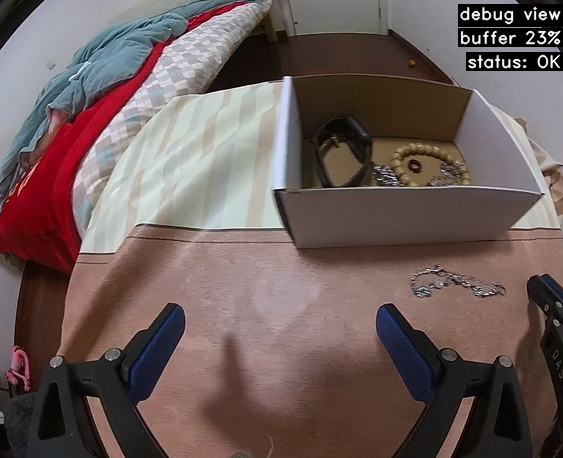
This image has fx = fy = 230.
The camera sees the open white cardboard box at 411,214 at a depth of 4.6 in.
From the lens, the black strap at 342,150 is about 8.0 in away.
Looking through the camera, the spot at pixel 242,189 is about 7.8 in away.
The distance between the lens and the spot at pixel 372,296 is 5.6 in.
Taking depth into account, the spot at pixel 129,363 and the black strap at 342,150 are 8.5 in apart.
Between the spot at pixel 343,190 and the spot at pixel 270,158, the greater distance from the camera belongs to the spot at pixel 270,158.
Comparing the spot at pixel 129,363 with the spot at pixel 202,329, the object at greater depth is the spot at pixel 202,329.
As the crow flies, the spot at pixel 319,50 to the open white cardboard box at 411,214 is 70.8 in.
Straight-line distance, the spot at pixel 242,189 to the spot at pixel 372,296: 5.3 in.
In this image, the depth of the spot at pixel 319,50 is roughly 52.4 in.
